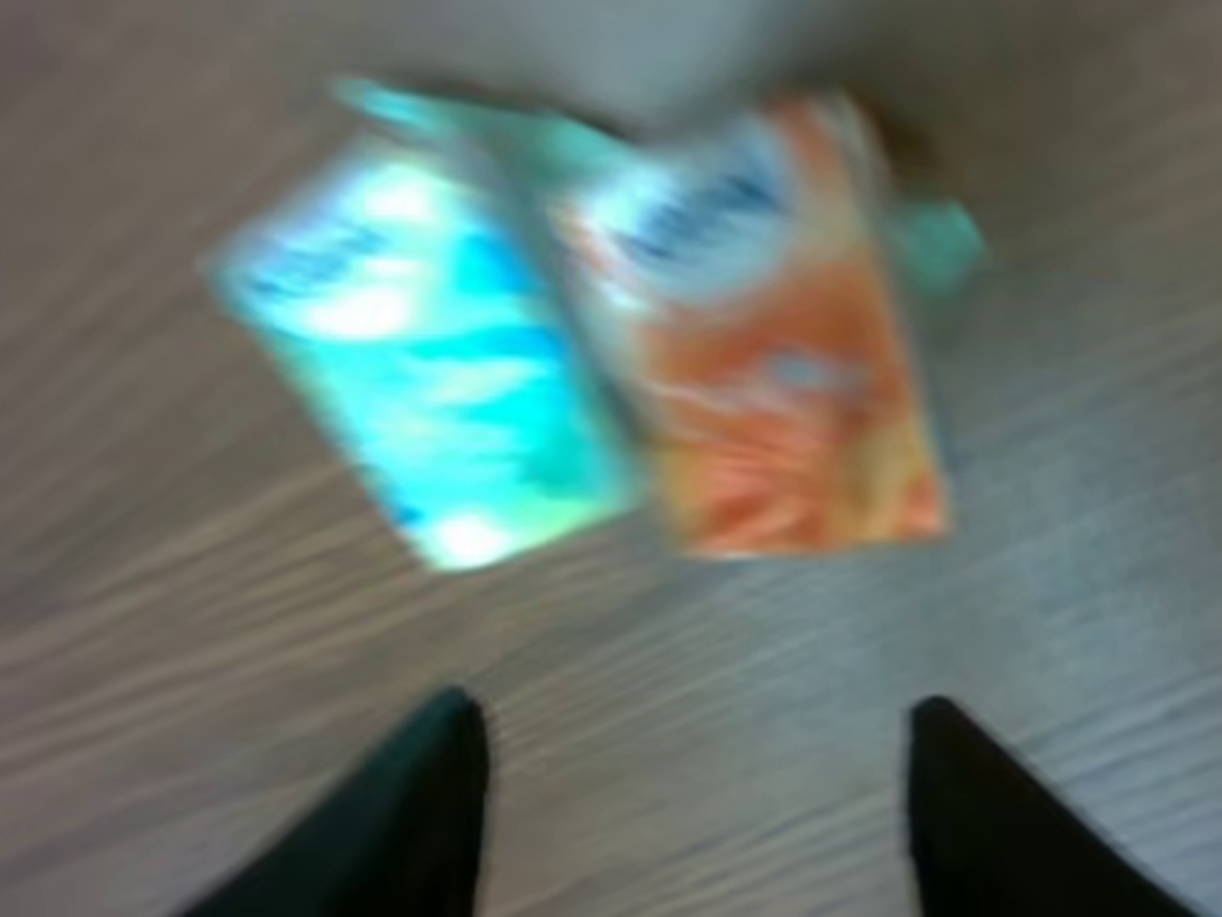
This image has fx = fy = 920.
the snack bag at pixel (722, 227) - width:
1.9 inches
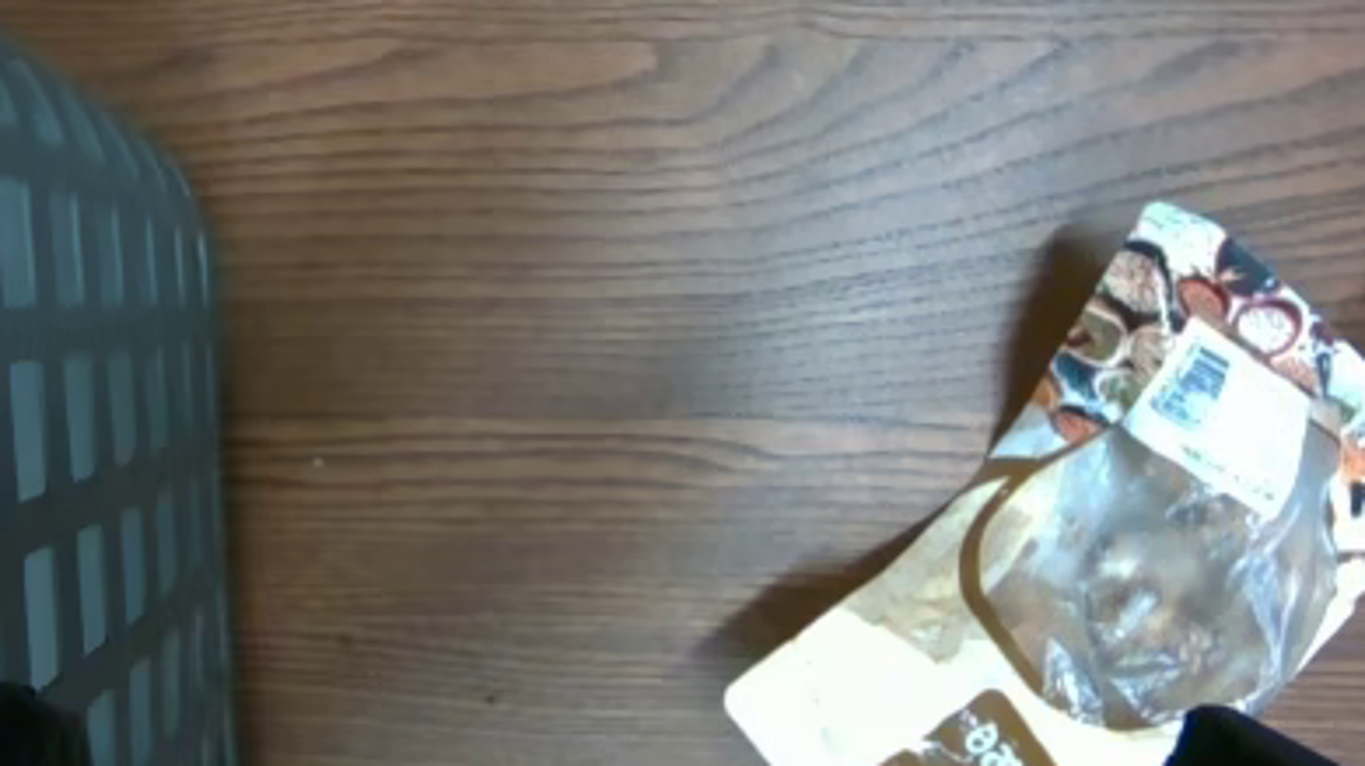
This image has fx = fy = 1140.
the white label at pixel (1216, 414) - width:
1.9 inches
